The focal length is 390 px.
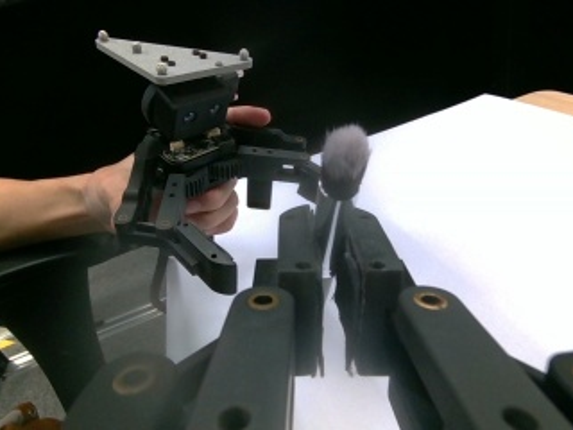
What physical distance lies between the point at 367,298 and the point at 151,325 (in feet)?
4.05

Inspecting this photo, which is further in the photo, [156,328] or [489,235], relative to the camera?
[156,328]

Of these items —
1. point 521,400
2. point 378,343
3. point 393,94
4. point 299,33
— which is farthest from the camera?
point 393,94

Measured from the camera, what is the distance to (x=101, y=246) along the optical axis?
0.37 m

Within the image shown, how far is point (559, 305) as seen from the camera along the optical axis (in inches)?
10.00

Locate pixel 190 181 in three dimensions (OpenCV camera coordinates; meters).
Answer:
(-0.060, -0.021, 0.244)

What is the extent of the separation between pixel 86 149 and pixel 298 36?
529 millimetres

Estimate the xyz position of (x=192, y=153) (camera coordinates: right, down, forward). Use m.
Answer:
(-0.059, -0.039, 0.247)

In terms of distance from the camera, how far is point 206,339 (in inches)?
12.12

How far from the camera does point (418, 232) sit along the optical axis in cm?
35.3

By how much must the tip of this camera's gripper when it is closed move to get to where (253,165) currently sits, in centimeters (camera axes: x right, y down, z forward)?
(-3.3, -4.0, 15.3)

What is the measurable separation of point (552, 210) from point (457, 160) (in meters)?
0.13

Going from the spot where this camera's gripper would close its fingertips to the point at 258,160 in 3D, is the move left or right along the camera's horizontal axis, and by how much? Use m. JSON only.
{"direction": "left", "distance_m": 0.029}

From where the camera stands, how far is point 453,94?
3.325ft

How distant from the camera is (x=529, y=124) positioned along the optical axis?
46.7 cm

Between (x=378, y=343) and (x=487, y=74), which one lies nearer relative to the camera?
(x=378, y=343)

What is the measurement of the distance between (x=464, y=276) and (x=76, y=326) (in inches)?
15.21

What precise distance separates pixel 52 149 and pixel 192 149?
2.436ft

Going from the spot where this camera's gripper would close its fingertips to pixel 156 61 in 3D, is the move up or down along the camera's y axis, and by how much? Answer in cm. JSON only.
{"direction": "up", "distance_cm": 9.3}

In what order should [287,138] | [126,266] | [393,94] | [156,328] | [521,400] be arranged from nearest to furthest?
[521,400] < [287,138] < [393,94] < [156,328] < [126,266]

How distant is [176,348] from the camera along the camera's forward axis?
0.31 meters

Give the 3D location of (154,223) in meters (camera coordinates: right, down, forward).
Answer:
(-0.073, 0.004, 0.218)

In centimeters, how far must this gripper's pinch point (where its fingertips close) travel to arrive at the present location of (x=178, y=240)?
10.8

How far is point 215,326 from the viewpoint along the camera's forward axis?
0.32m

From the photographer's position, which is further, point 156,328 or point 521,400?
point 156,328

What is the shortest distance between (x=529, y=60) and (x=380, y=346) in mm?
1217

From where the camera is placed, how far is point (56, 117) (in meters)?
0.81
